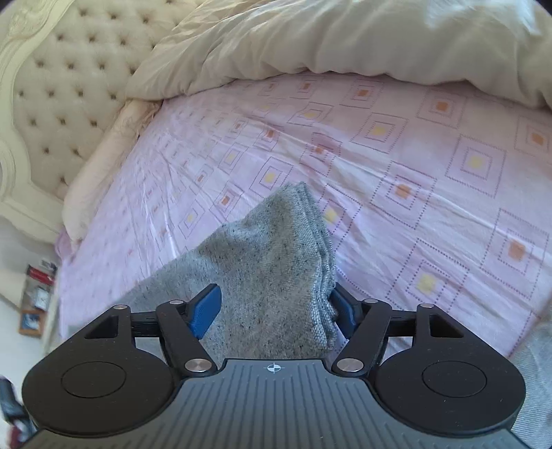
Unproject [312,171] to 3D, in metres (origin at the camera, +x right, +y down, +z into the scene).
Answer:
(0.030, -0.047, 0.201)

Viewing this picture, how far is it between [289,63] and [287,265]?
248 millimetres

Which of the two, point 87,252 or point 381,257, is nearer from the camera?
point 381,257

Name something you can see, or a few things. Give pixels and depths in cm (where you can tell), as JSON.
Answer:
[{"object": "cream duvet", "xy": [310, 41], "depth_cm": 21.4}, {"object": "pants", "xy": [272, 262], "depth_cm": 15.0}, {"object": "tufted headboard", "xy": [69, 86]}]

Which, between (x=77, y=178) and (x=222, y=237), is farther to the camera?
(x=77, y=178)

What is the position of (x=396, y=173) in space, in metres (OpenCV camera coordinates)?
(0.083, -0.039, 0.158)

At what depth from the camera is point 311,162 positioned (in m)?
0.205

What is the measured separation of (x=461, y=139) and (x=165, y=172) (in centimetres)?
42.0

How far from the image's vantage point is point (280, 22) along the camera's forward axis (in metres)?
0.232

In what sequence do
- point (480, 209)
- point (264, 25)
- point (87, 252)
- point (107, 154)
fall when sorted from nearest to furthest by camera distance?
1. point (480, 209)
2. point (264, 25)
3. point (87, 252)
4. point (107, 154)

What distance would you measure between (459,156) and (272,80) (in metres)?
0.274

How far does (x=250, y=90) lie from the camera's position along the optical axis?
0.349 meters

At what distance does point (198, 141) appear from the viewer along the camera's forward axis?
373 mm

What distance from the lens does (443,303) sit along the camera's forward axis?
0.359 feet

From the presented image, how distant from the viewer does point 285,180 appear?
0.703 ft

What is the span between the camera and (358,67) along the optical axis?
200 mm

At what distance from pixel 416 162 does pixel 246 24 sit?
345 millimetres

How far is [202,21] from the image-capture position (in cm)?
65.3
